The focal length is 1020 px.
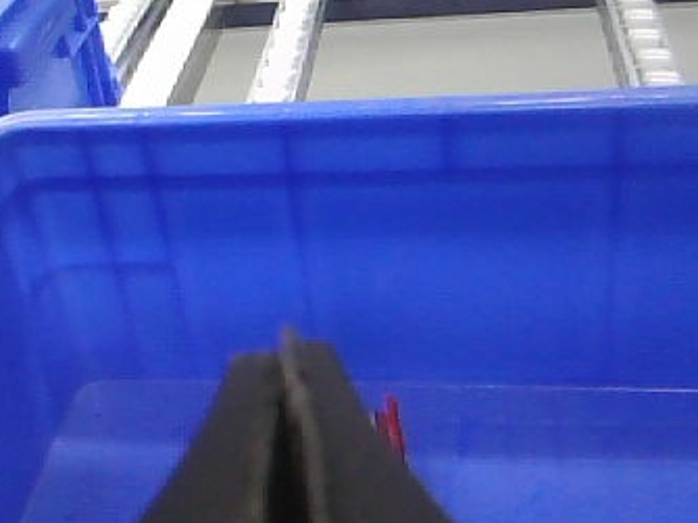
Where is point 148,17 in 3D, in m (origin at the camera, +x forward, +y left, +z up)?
(1.007, 0.202, 0.245)

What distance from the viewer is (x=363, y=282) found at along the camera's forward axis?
0.49 metres

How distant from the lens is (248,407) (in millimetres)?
99

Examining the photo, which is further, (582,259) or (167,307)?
(167,307)

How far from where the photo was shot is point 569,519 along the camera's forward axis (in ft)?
1.53

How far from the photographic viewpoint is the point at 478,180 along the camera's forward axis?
1.478ft

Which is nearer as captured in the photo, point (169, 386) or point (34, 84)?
point (169, 386)

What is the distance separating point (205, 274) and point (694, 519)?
0.24 meters

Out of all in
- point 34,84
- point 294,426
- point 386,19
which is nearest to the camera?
point 294,426

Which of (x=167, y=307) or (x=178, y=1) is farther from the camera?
(x=178, y=1)

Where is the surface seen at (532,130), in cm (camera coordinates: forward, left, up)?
(43.3, -7.6, 5.5)

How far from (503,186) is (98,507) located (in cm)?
23.7

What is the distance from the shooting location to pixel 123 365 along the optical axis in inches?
21.23

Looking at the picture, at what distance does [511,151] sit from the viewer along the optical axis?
0.44 metres

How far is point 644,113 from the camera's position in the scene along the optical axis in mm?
426

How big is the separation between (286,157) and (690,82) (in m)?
0.49

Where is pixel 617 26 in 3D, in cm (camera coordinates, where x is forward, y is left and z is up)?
(91.7, -23.7, 20.9)

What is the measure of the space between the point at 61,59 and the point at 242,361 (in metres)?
0.62

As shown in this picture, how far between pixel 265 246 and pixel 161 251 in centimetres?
5.1

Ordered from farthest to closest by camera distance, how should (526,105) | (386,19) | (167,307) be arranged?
(386,19)
(167,307)
(526,105)

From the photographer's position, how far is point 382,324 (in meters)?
0.51

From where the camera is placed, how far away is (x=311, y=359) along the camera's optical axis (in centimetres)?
11.6

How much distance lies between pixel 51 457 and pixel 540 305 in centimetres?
24.8
